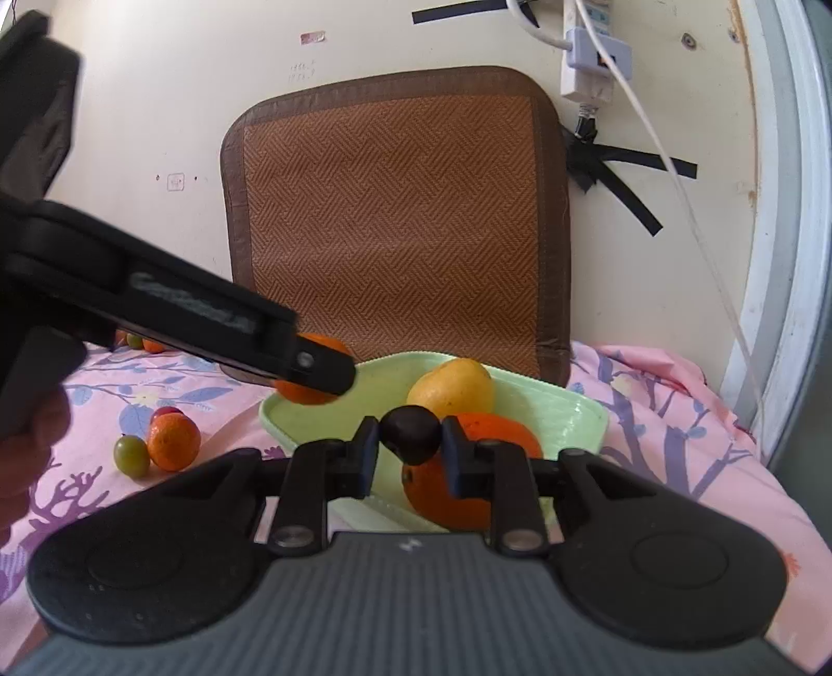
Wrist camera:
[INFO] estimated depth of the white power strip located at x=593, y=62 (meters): 0.26
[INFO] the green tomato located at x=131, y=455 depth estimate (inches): 8
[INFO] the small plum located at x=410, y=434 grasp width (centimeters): 2
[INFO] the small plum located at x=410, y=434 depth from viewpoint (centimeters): 13
